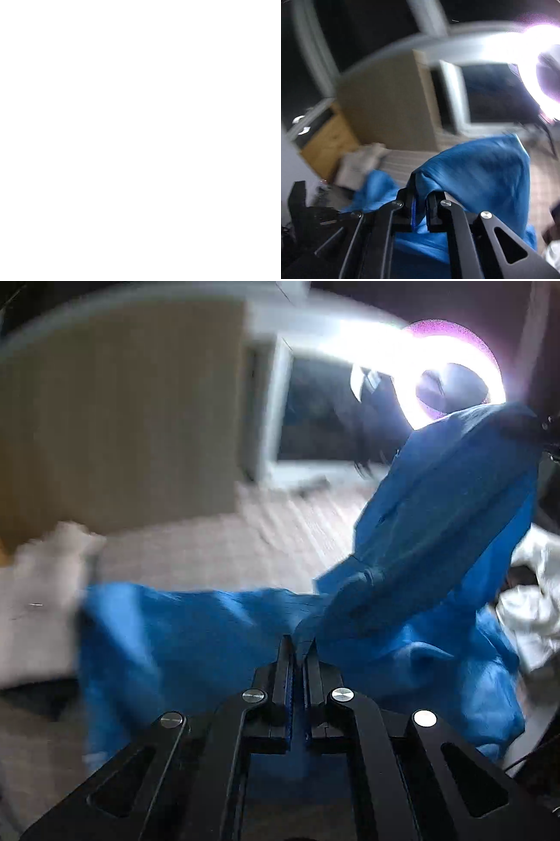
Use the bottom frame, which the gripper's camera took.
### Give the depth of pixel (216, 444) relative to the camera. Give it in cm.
Approx. 41.7 centimetres.

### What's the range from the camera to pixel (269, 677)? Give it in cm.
Approx. 8.4 centimetres.

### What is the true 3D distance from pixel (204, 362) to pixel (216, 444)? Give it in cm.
Approx. 14.9 centimetres.

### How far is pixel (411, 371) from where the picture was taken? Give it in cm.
Approx. 42.8 centimetres.

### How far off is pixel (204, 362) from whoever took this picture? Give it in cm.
Approx. 32.5 centimetres.

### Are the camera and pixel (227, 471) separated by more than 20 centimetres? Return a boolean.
True

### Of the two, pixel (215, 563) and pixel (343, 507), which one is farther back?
Pixel (343, 507).

